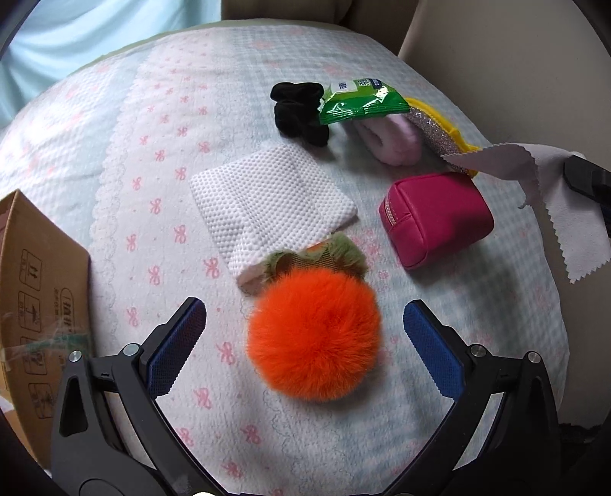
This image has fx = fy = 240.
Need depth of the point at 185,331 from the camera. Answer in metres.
0.085
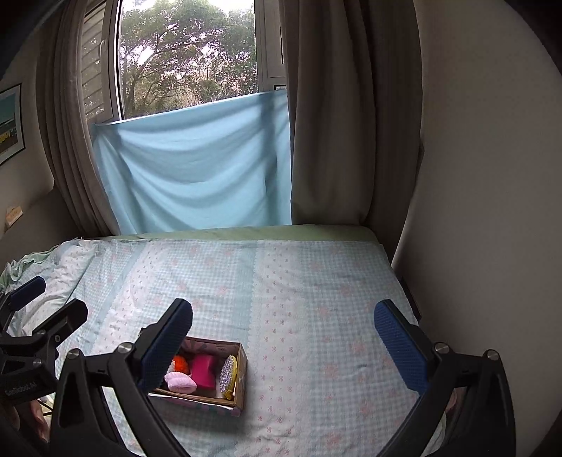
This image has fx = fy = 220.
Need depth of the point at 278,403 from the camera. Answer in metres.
0.435
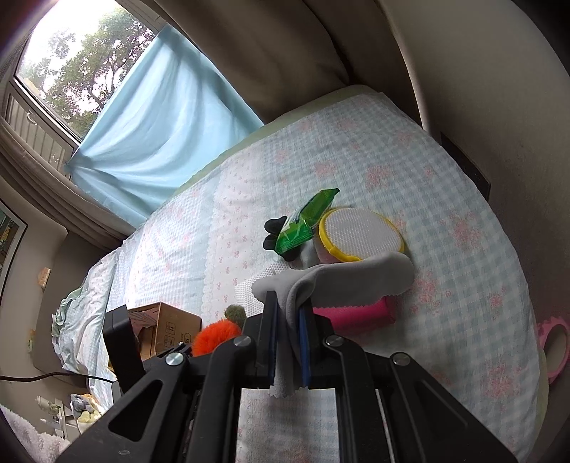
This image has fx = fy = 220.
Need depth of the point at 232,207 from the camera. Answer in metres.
0.527
